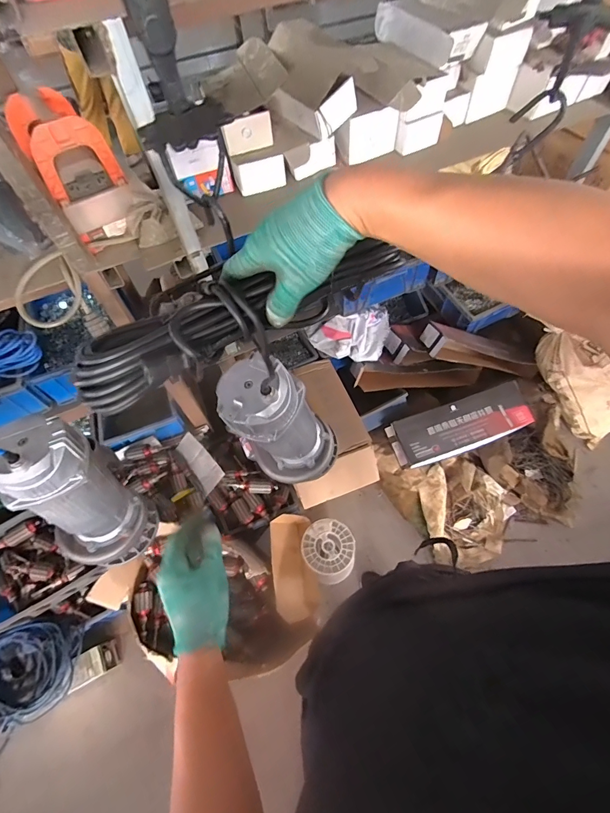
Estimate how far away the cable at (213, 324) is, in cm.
36.3
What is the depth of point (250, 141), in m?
0.890
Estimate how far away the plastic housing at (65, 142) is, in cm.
76.0
